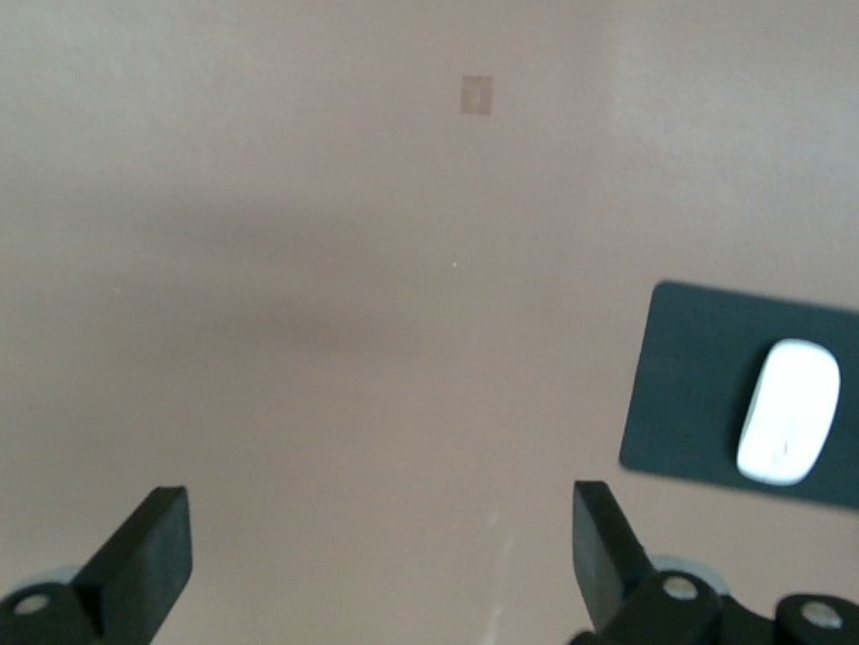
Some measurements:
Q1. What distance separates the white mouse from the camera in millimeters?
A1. 497

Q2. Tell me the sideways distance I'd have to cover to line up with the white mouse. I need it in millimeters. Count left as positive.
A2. -297

